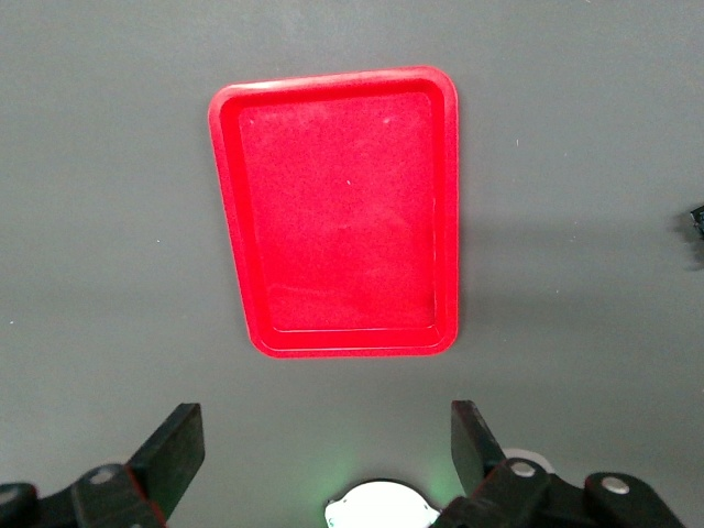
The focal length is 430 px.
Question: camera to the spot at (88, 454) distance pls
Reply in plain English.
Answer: Looks like 69.9 centimeters.

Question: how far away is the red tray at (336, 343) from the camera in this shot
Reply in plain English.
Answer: About 56.4 centimeters.

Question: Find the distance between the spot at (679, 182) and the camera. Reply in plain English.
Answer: 46.3 centimeters from the camera.

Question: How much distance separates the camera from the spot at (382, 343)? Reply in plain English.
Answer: Looks like 55.2 centimeters.

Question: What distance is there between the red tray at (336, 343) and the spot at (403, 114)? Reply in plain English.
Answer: That's roughly 29.6 centimeters.

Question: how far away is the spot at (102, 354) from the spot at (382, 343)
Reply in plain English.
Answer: The distance is about 41.3 centimeters.

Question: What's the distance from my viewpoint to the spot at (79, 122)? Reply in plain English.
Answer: Depth: 50.1 centimeters.

